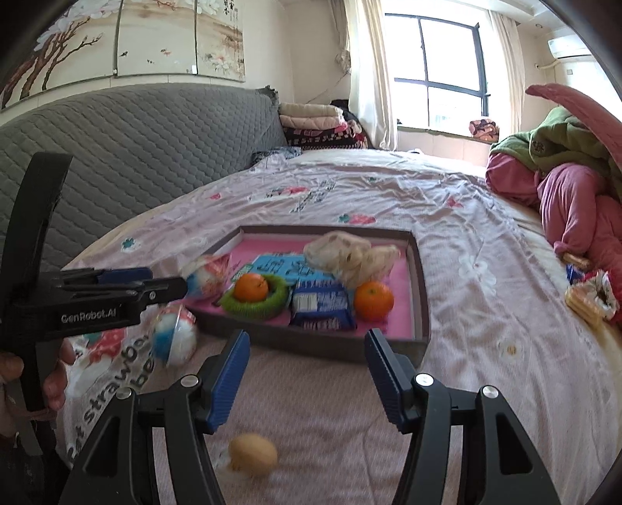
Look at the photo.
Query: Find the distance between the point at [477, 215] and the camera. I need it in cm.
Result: 44.5
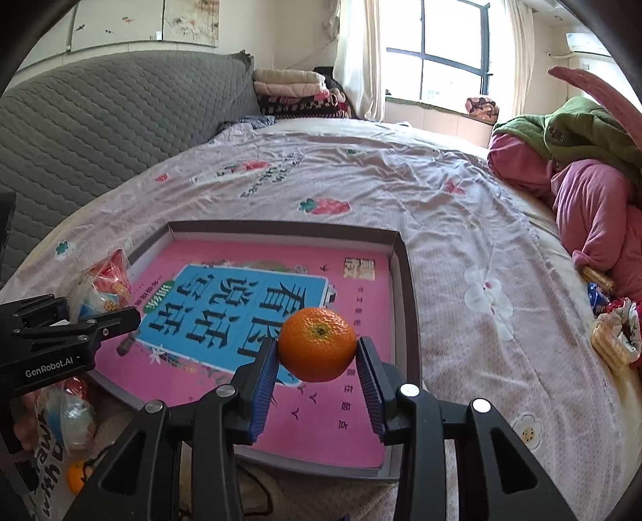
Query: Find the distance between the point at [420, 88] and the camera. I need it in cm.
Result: 222.6
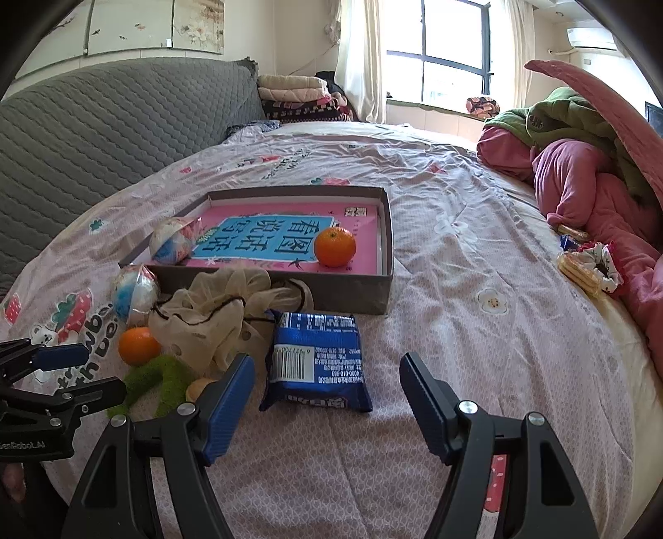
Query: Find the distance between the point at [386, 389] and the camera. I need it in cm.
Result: 15.1
